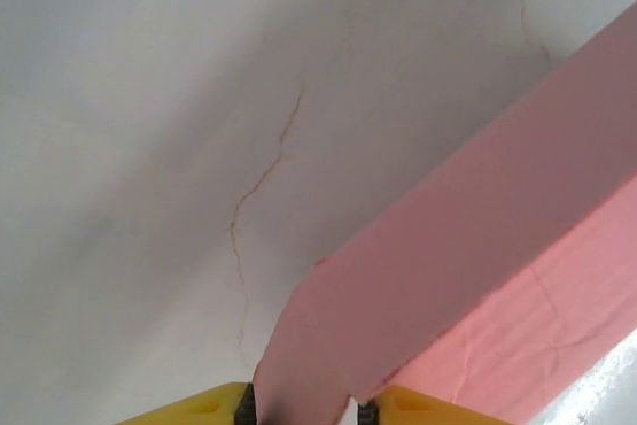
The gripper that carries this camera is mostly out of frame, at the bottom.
Compute the displacement from the fingertips to the thin brown crack at (293, 114) in the end-effector frame.
Left: 0.6 centimetres, up: 3.4 centimetres and forward: 13.8 centimetres
